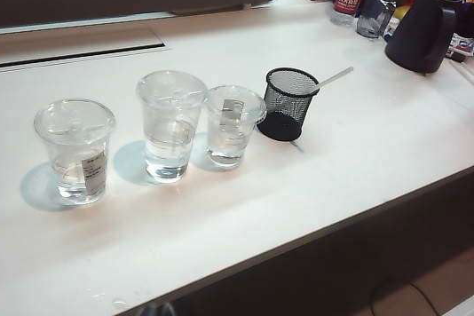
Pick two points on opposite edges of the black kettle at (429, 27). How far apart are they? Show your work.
Actual size ≈ 11.5 cm
Opposite edges: (406, 16), (451, 38)
Apparent size = √((451 - 406)² + (38 - 16)²) = 50 px
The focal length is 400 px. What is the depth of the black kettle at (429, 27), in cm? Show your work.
Distance = focal length × actual size / apparent size = 400 × 11.5 / 50 = 92.0 cm
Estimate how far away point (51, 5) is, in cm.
88.8
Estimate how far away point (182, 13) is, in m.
1.088
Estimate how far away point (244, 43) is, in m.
1.005
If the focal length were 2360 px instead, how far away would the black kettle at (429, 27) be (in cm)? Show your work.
Distance = focal length × actual size / apparent size = 2360 × 11.5 / 50 = 542.8 cm
